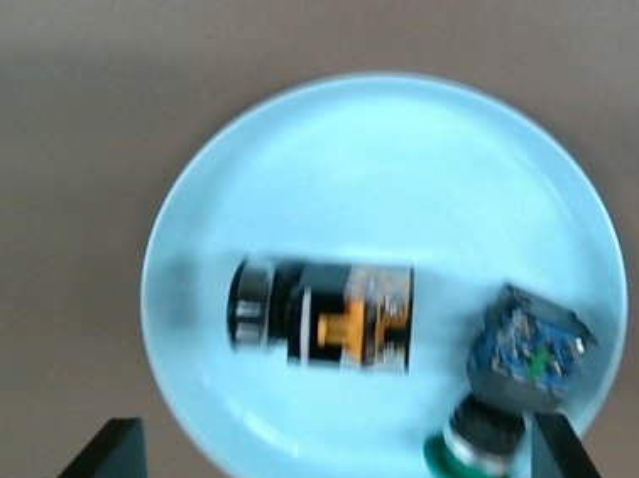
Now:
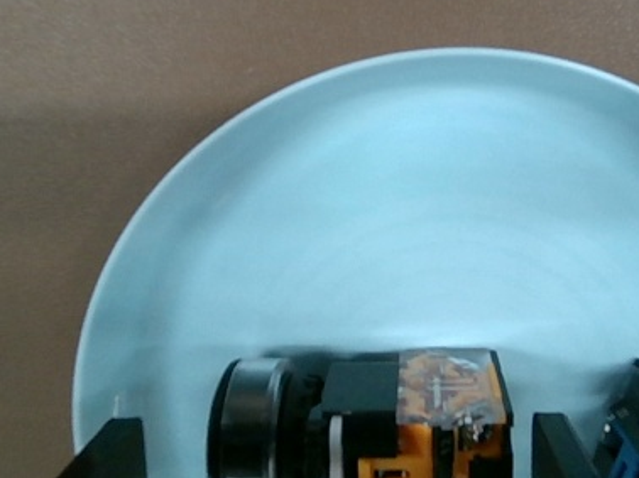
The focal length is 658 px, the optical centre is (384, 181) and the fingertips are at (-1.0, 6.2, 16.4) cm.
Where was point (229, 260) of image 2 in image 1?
[246, 194]
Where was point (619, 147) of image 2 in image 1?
[505, 146]
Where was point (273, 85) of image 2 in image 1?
[283, 84]
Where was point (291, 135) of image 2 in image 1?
[292, 120]
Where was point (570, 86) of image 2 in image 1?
[473, 104]
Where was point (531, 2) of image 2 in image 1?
[456, 43]
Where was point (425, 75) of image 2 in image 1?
[382, 89]
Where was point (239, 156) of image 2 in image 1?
[257, 131]
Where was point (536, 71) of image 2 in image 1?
[452, 93]
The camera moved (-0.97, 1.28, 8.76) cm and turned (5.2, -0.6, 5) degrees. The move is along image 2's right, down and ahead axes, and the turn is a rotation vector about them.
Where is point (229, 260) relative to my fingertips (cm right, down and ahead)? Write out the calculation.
Same point in image 1: (246, 194)
Lens distortion: small
With the camera's turn undone = (246, 194) rotated by (-5.2, 0.6, -5) degrees = (257, 266)
Disparity in x = 257 - 229 = 28 px
Pixels from centre = 257 - 384 = -127 px
Depth = (focal length * move right - pixels from centre * move ahead) / disparity = (658 * (-0.97) - (-127) * 8.76) / 28 = (-638.26 - (-1112.52)) / 28 = 474.26 / 28 = 16.9 cm
Right of the camera = (x - centre x) * depth / focal length = (229 - 384) * 16.9 / 658 = -4.0 cm
Down from the camera = (y - centre y) * depth / focal length = (260 - 181) * 16.9 / 658 = 2.0 cm
From the fingertips = (right, down, depth) - fingertips = (-4.0, 2.0, 16.9) - (-1.0, 6.2, 16.4) = (-3.0, -4.2, 0.5) cm
Between the fingers? no
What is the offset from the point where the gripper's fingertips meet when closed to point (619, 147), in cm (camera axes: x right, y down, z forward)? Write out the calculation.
Same point in image 1: (505, 146)
Lens distortion: small
With the camera's turn undone = (505, 146) rotated by (-5.2, 0.6, -5) degrees = (511, 195)
Disparity in x = 511 - 619 = -108 px
Pixels from centre = 511 - 384 = 127 px
Depth = (focal length * move right - pixels from centre * move ahead) / disparity = (658 * (-0.97) - 127 * 8.76) / (-108) = (-638.26 - 1112.52) / (-108) = -1750.78 / (-108) = 16.2 cm
Right of the camera = (x - centre x) * depth / focal length = (619 - 384) * 16.2 / 658 = 5.8 cm
Down from the camera = (y - centre y) * depth / focal length = (147 - 181) * 16.2 / 658 = -0.8 cm
From the fingertips = (right, down, depth) - fingertips = (5.8, -0.8, 16.2) - (-1.0, 6.2, 16.4) = (6.8, -7.0, -0.2) cm
Between the fingers? no
